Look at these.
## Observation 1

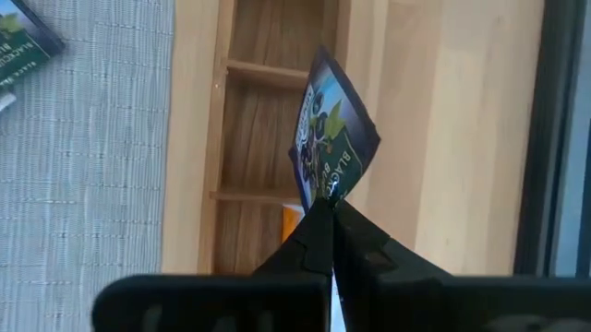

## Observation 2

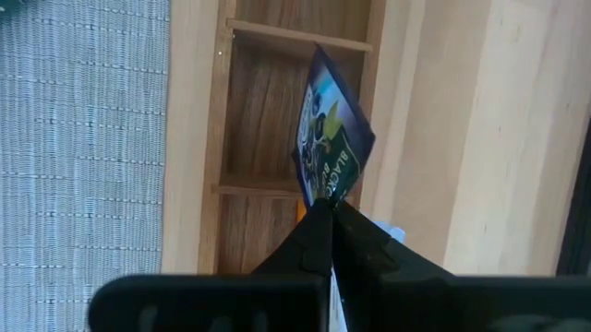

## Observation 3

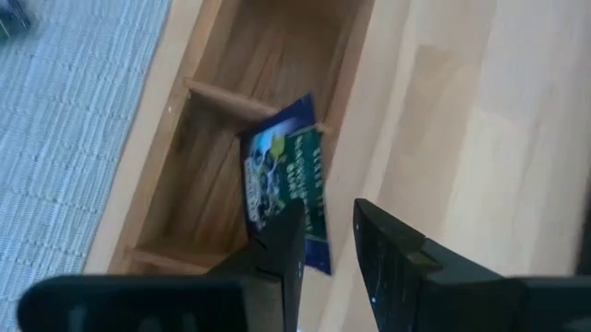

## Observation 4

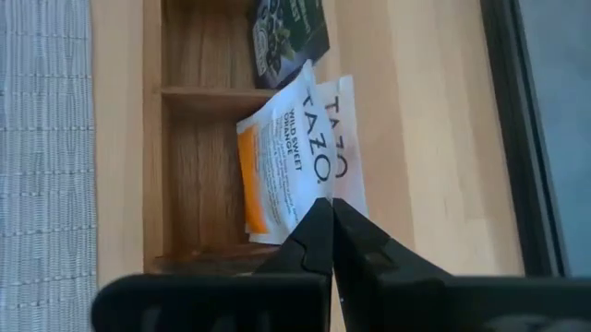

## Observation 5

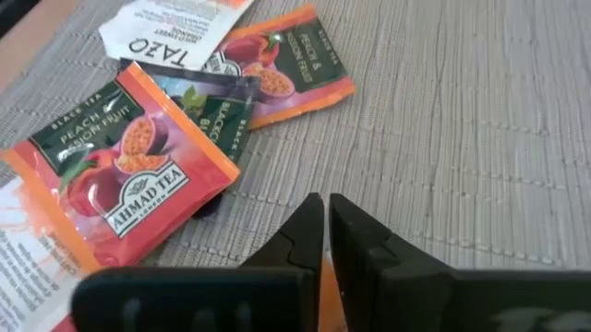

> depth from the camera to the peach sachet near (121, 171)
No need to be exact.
12 cm
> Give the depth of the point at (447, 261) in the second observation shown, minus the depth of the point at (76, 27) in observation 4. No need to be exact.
5 cm
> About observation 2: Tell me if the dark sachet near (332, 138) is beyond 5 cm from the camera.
yes
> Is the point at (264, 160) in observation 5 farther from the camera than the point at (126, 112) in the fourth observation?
no
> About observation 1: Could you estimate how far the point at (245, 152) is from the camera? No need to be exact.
22 cm
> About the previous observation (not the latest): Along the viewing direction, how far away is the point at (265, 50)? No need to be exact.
18 cm
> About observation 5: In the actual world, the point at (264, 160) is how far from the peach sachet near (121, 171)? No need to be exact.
6 cm
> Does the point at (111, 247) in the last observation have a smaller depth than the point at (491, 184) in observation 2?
yes
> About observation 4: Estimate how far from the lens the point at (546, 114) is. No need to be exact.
29 cm
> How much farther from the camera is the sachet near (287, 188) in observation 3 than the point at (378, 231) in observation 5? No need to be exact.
4 cm
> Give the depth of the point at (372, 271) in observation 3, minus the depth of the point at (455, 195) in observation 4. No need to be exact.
-15 cm
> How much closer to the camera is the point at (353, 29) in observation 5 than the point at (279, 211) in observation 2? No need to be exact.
3 cm
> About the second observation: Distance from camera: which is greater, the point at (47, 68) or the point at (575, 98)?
the point at (575, 98)
